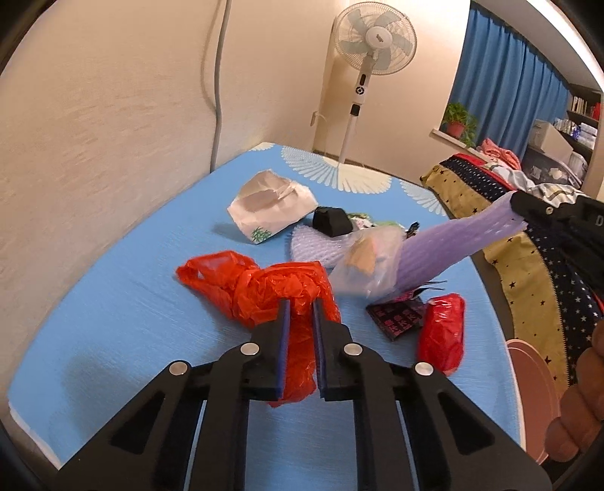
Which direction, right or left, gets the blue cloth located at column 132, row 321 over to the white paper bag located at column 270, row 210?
right

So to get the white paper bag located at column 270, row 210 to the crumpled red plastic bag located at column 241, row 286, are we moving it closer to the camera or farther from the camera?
closer

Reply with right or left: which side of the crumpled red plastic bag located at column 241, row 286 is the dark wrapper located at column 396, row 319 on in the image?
right

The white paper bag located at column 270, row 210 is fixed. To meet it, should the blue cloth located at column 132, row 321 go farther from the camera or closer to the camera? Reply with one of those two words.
farther

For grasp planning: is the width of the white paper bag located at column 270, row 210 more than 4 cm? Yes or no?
yes

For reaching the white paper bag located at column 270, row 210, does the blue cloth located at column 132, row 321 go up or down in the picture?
up

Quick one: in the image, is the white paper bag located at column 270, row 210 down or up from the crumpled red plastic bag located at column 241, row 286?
up

